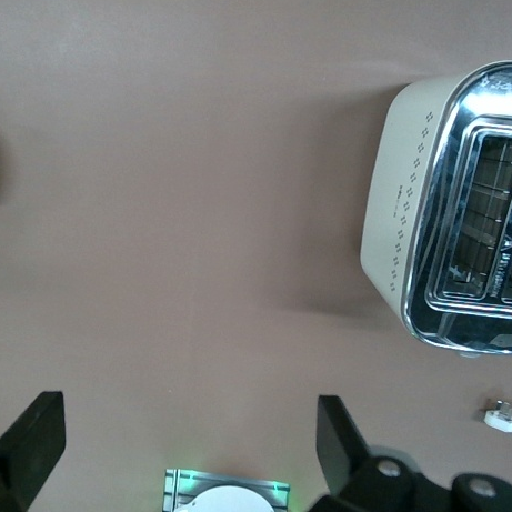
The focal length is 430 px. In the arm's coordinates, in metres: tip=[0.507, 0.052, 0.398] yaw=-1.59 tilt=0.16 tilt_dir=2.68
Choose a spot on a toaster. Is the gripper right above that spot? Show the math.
Toaster: at (468, 246)
Spot straight below the gripper: (232, 212)
Offset right in the picture ≈ 0.221 m
Offset up in the picture ≈ -0.004 m
Picture right, in the arm's axes = (cos(yaw), sin(yaw)) = (cos(-1.59), sin(-1.59)) = (-0.019, -1.000)
Picture up, in the arm's axes = (-sin(yaw), cos(yaw)) = (1.000, -0.019)
Move = offset right * picture right + offset up * picture up = 0.221 * (-0.019, -1.000) + (-0.004) * (1.000, -0.019) = (-0.008, -0.221) m
Target = tip + move = (0.507, 0.052) + (-0.008, -0.221) = (0.499, -0.169) m
Length of the move = sqrt((-0.008)^2 + (-0.221)^2) = 0.221 m
Lined up (within 0.02 m)? 0.221 >= 0.02, so no
